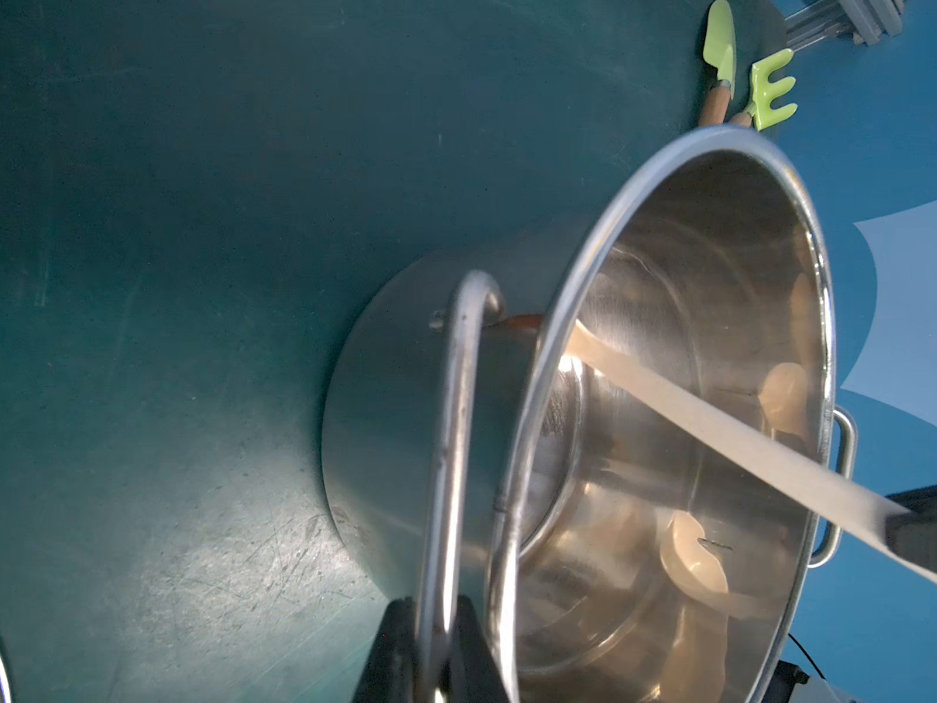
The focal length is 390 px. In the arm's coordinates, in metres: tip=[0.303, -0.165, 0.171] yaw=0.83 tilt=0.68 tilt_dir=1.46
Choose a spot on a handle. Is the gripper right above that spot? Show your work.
Handle: at (435, 645)
Going straight down, the gripper lands at: (290, 434)
Offset right in the picture ≈ -0.012 m, after correcting for the viewing angle (in raw pixels, the point is right of the landing spot)
Offset up in the picture ≈ 0.003 m
Picture right, in the arm's axes = (cos(yaw), sin(yaw)) = (cos(0.83), sin(0.83)) = (0.675, 0.738)
Picture up, in the arm's axes = (-sin(yaw), cos(yaw)) = (-0.738, 0.675)
Move = offset right × picture right + offset up × picture up = -0.012 × (0.675, 0.738) + 0.003 × (-0.738, 0.675) = (-0.010, -0.007) m
Target = tip + move = (0.303, -0.165) + (-0.010, -0.007) = (0.293, -0.172) m
Distance to move = √((-0.010)² + (-0.007)²) = 0.012 m
Lined up (within 0.02 m)? 0.012 < 0.02, so yes
